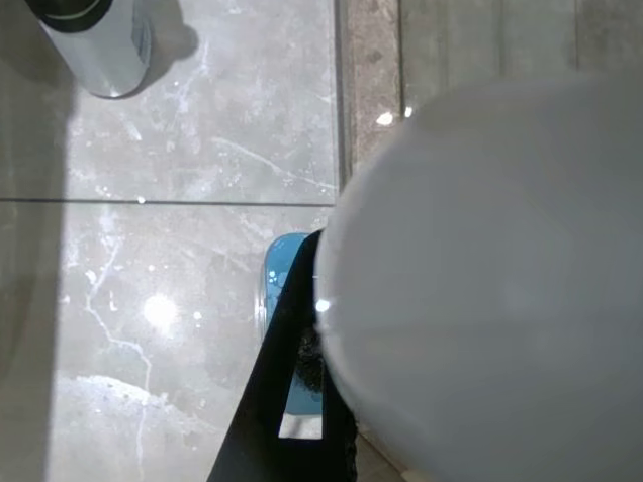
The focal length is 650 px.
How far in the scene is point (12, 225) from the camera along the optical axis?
0.513 meters

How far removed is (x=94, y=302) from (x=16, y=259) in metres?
0.068

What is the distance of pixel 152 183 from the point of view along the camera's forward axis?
1.735ft

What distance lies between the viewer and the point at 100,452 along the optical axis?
50.2cm

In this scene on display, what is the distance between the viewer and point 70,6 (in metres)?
0.372

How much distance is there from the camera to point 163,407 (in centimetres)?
51.1

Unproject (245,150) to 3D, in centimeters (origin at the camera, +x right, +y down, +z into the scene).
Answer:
(-6.3, -7.4, 53.9)

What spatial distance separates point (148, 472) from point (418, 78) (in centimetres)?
37.9

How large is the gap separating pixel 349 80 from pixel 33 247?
28.0 centimetres

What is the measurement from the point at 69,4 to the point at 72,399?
11.54 inches

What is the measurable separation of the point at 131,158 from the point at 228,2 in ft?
0.501

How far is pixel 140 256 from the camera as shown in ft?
1.711

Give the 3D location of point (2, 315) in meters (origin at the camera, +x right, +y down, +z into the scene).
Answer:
(-0.248, 0.058, 0.505)

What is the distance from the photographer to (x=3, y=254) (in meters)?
0.510

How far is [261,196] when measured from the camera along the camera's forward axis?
0.536m

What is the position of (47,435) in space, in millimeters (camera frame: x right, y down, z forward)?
(-213, 151, 499)

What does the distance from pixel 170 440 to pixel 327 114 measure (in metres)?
0.293

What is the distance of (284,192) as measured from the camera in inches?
21.17
